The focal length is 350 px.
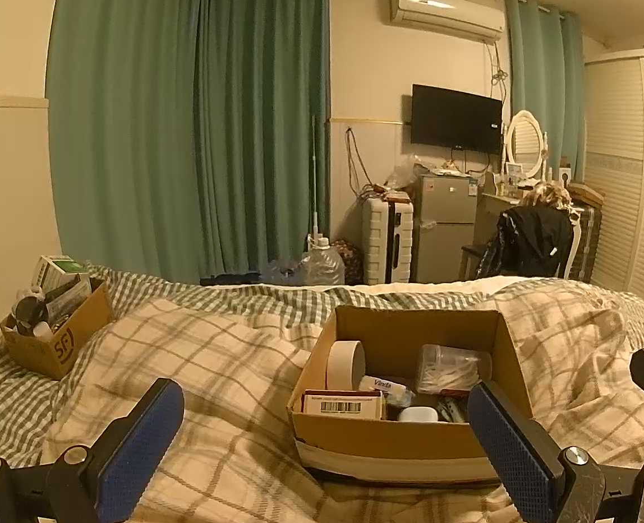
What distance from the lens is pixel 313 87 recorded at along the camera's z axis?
2.197 meters

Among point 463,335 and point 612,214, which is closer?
point 463,335

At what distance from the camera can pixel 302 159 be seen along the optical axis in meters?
2.334

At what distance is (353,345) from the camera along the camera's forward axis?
39.8cm

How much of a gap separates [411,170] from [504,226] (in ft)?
3.234

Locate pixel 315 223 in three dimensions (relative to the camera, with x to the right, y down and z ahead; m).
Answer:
(-0.046, -0.271, 2.454)

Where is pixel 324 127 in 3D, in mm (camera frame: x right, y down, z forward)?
(16, -919, 2244)

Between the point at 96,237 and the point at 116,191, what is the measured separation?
231mm

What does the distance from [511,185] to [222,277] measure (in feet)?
7.240

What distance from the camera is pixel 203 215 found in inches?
91.68

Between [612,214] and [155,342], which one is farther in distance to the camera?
[612,214]

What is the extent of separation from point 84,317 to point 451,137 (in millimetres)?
2399

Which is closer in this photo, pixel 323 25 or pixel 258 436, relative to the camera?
pixel 258 436

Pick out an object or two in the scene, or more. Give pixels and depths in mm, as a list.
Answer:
- cardboard box (394, 441): 254 mm

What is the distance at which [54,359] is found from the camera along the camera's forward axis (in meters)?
0.419

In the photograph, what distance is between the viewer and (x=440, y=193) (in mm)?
2024

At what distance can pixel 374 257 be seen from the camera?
2.087 meters

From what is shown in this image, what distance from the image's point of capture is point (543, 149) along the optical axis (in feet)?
7.256
